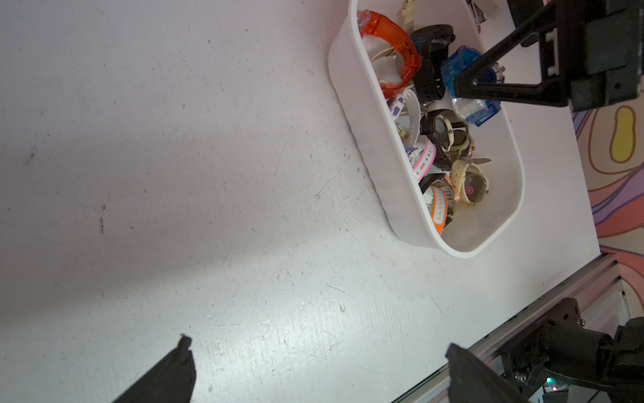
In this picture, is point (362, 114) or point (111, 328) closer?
point (111, 328)

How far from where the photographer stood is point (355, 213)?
0.881 feet

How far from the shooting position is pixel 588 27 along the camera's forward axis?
0.18 m

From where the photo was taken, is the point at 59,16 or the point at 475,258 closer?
the point at 59,16

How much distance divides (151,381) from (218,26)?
0.25m

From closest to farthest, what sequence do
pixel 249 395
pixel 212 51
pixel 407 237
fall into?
pixel 249 395 → pixel 212 51 → pixel 407 237

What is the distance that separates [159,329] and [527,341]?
0.43 m

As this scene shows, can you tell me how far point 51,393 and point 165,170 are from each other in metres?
0.14

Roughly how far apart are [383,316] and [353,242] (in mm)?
79

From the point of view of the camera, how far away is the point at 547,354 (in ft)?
1.16

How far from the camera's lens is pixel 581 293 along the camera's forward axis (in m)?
0.45

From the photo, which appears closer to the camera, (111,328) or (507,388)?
(507,388)

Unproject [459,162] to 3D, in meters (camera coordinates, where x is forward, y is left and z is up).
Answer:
(0.299, -0.150, 0.039)

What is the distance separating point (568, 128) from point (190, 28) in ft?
2.07

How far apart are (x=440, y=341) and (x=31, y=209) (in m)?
0.37

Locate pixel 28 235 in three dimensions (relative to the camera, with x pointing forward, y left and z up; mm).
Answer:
(158, 180, -20)

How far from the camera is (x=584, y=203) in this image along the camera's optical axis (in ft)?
1.65

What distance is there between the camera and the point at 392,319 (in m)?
0.27

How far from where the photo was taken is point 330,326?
0.24 meters

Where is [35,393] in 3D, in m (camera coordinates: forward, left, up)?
(0.150, 0.170, -0.107)

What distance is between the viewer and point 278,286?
0.22m

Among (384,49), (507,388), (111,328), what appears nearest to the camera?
(507,388)

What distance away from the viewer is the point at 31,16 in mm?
174
